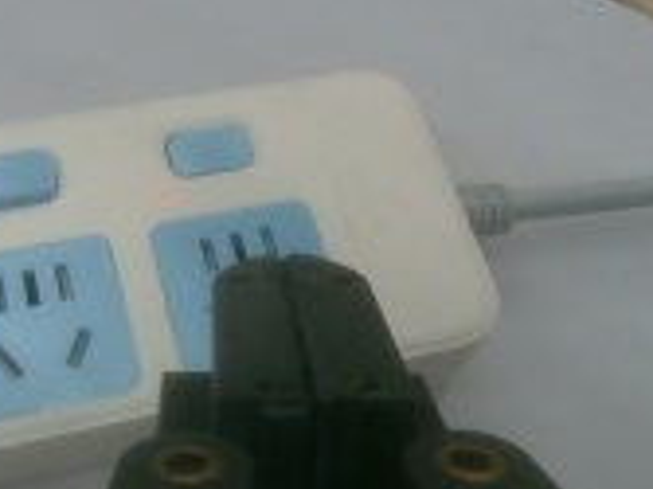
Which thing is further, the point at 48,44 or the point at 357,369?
the point at 48,44

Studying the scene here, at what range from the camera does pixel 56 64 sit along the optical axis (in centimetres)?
22.5

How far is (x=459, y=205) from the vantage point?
0.19 metres

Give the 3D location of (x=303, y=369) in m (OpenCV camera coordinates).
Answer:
(-0.003, 0.013, 0.087)

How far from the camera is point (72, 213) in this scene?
0.17 metres

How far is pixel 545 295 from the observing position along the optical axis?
219 mm

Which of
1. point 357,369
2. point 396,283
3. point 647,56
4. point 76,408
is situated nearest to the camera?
point 357,369

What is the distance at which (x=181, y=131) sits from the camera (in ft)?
0.61

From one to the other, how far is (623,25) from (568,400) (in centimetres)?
12.6

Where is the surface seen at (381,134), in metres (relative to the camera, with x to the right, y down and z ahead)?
(0.012, -0.025, 0.196)

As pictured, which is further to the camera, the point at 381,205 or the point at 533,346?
the point at 533,346

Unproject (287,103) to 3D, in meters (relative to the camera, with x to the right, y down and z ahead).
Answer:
(-0.010, -0.032, 0.196)

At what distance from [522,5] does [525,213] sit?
89mm

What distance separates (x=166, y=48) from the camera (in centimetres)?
23.5

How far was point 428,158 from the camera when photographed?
7.71 inches

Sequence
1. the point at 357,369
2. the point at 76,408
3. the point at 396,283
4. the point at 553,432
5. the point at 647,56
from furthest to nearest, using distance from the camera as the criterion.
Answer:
the point at 647,56 → the point at 553,432 → the point at 396,283 → the point at 76,408 → the point at 357,369

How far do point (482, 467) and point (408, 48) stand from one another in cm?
19.2

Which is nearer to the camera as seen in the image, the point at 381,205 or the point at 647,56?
the point at 381,205

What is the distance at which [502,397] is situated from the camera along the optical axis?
0.20m

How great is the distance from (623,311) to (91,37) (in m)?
0.16

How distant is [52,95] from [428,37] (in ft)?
0.36

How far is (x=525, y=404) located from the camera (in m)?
0.20
